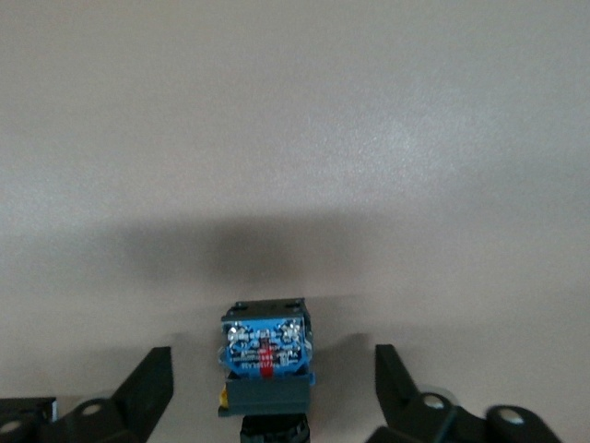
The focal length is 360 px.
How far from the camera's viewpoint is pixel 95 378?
6.60 inches

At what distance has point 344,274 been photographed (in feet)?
0.524

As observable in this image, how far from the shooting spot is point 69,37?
0.516 feet

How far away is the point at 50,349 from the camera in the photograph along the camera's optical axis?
0.168 metres

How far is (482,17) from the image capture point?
0.150 m

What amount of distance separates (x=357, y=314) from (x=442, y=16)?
0.134m

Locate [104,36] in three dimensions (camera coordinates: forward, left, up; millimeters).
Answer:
(157, 85, 83)

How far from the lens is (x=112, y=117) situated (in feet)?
0.522

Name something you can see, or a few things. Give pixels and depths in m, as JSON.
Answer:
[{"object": "red button", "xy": [266, 364], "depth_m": 0.139}]

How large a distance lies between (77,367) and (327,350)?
119mm

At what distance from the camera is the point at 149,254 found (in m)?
0.163

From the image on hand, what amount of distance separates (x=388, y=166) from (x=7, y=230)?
0.177 m

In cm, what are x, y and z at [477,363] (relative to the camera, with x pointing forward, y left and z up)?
(16.0, -8.2, -6.3)

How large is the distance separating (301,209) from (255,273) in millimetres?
36

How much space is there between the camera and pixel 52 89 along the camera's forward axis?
15.9cm
